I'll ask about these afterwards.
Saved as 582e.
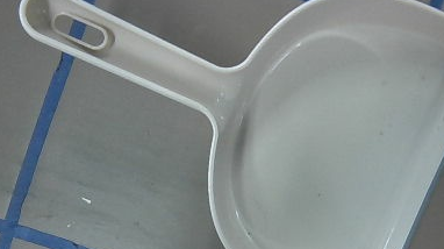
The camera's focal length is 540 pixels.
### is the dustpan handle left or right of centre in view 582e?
Left.

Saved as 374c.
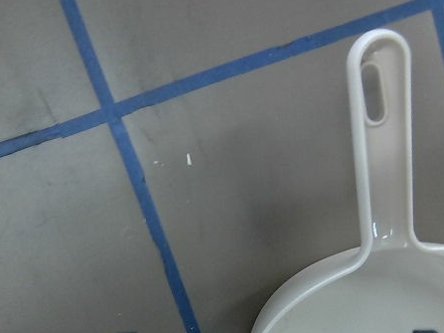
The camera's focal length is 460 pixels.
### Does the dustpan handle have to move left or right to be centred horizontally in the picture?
Left.

